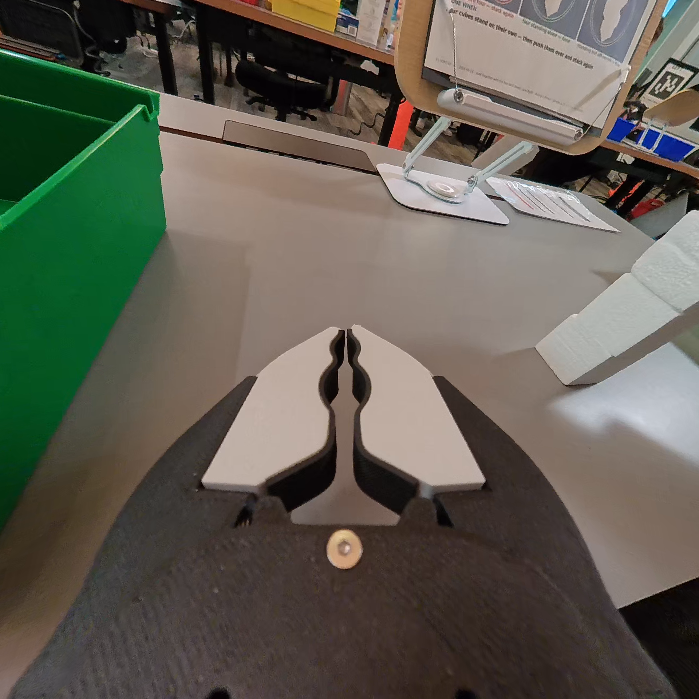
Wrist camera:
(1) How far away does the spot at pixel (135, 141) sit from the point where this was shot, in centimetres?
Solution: 18.7
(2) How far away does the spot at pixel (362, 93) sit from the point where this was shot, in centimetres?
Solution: 472.8
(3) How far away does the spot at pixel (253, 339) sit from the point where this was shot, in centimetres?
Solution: 22.3
